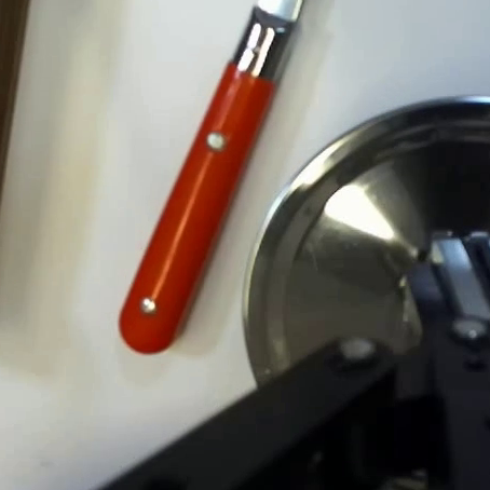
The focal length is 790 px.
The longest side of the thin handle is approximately 8.4 cm.
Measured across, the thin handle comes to 1.6 cm.
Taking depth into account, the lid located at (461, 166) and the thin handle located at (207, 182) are 6.8 cm apart.
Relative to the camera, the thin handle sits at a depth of 20.7 cm.
